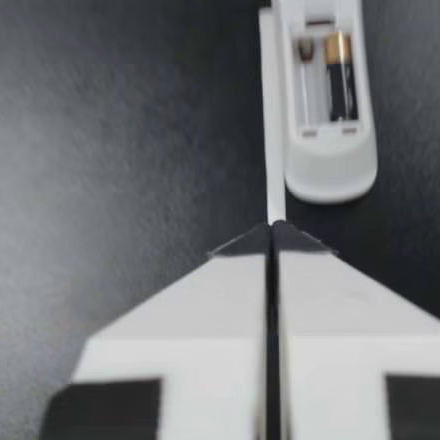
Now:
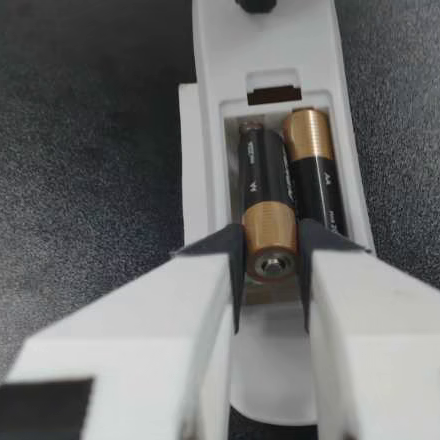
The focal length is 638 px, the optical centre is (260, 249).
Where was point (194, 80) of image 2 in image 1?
[269, 5]
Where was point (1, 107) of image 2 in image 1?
[150, 21]
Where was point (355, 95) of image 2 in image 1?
[368, 20]
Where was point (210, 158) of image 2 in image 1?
[283, 59]
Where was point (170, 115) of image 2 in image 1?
[254, 29]
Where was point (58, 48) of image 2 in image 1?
out of view
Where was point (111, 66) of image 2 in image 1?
out of view
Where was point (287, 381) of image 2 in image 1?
[321, 181]
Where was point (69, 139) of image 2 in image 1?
[193, 43]
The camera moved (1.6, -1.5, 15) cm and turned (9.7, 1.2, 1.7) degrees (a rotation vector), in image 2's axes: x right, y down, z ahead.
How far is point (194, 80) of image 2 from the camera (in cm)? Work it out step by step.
Match in image 1: (269, 5)
Lens distortion: small
Corrected for the turn = (269, 5) rotated by (-9.7, -1.2, -1.7) degrees = (250, 122)
Parallax in x = 250 - 194 = 56 px
Pixels from centre = 250 - 260 = -10 px
Depth = (focal length × move right - pixels from centre × move ahead) / parallax = (638 × 1.6 - (-10) × 15) / 56 = (1020.8 - (-150)) / 56 = 1170.8 / 56 = 20.9 cm
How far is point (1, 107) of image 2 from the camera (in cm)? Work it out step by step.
Match in image 1: (150, 21)
Lens distortion: small
Corrected for the turn = (150, 21) rotated by (-9.7, -1.2, -1.7) degrees = (136, 140)
Parallax in x = 136 - 1 = 135 px
Pixels from centre = 136 - 260 = -124 px
Depth = (focal length × move right - pixels from centre × move ahead) / parallax = (638 × 1.6 - (-124) × 15) / 135 = (1020.8 - (-1860)) / 135 = 2880.8 / 135 = 21.3 cm
